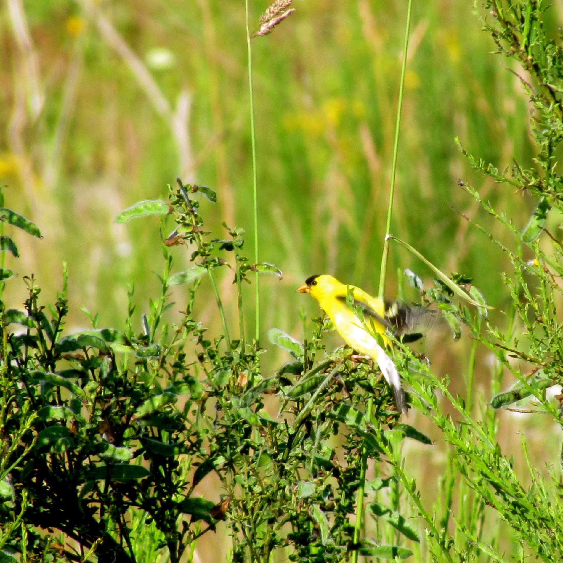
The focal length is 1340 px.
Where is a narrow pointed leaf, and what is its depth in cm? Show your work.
Location: (439, 274)
Endpoints: (389, 235), (491, 308)
Size in pixels = √((491 - 389)² + (308 - 235)²) = 125 px
Physical size ≈ 8.2 cm
Depth = focal length · physical size / size in pixels = 1340 · 8.2 / 125 = 87.9 cm
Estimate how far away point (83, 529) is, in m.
0.887
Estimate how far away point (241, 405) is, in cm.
87.7
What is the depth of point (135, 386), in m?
0.908
